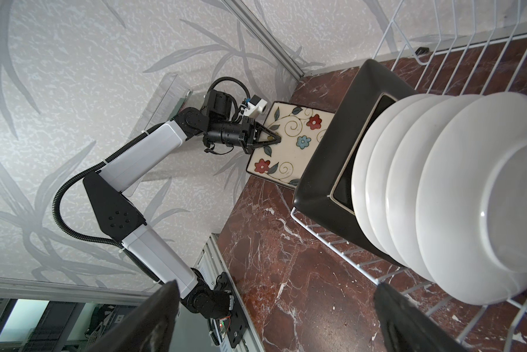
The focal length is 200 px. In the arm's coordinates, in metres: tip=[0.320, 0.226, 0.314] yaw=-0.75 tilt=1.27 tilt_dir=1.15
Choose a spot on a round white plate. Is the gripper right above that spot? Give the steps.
Round white plate: at (489, 201)
Where the gripper would land: (434, 321)
Gap right in the picture ≈ 0.102 m
Gap up in the picture ≈ 0.068 m
Picture right, in the arm's axes = (cos(yaw), sin(yaw)) = (cos(-0.75), sin(-0.75)) = (0.732, -0.682)
Picture up, in the arm's axes = (-sin(yaw), cos(yaw)) = (0.682, 0.732)
Move = gap right × picture right + gap up × picture up = 0.102 × (0.732, -0.682) + 0.068 × (0.682, 0.732) = (0.121, -0.020) m
Target = tip + move = (0.320, 0.226) + (0.121, -0.020) = (0.441, 0.206) m
Distance to move = √(0.121² + (-0.020)²) = 0.123 m
Lined up (within 0.02 m)? 0.123 ≥ 0.02, so no
